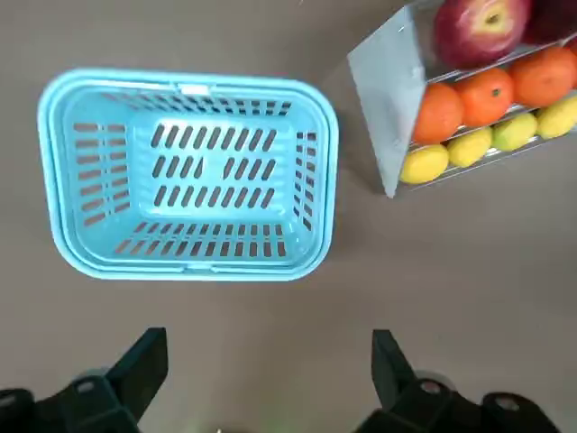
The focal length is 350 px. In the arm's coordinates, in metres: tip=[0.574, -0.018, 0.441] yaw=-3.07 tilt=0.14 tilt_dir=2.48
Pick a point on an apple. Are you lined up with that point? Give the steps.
Apple: pixel (478, 32)
Where the gripper would land: (262, 195)
Gap right in the image ≈ 0.193 m
Gap up in the image ≈ 0.181 m
Image right, in the arm's axes = (cos(yaw), sin(yaw)) = (cos(-3.07), sin(-3.07)) = (-0.997, -0.072)
Image up, in the arm's axes = (-sin(yaw), cos(yaw)) = (0.072, -0.997)
Move = gap right · image right + gap up · image up = 0.193 · (-0.997, -0.072) + 0.181 · (0.072, -0.997) = (-0.179, -0.194) m
Target = tip + move = (0.574, -0.018) + (-0.179, -0.194) = (0.395, -0.212) m
Distance to move = √((-0.179)² + (-0.194)²) = 0.264 m
Lined up (within 0.02 m)? 0.264 ≥ 0.02, so no
